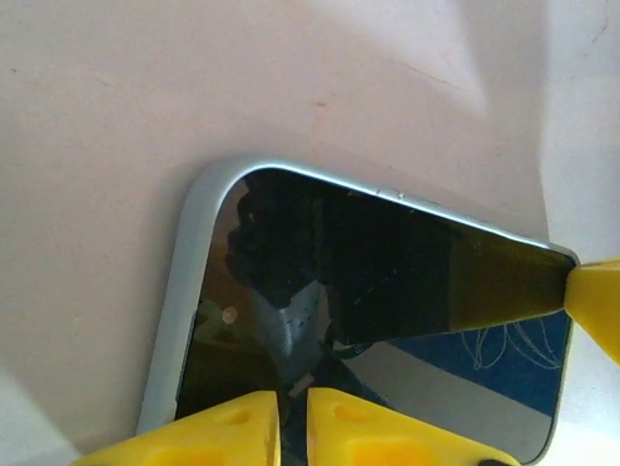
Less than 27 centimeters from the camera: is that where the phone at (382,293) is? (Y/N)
Y.
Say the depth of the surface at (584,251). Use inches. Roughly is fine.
8 inches, roughly.
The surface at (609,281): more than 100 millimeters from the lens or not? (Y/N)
Y.
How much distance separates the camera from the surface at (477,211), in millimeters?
It's 149 millimeters away.
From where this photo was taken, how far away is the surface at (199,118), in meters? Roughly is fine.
Maybe 0.09 meters.
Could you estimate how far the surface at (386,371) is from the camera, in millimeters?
119 millimeters.
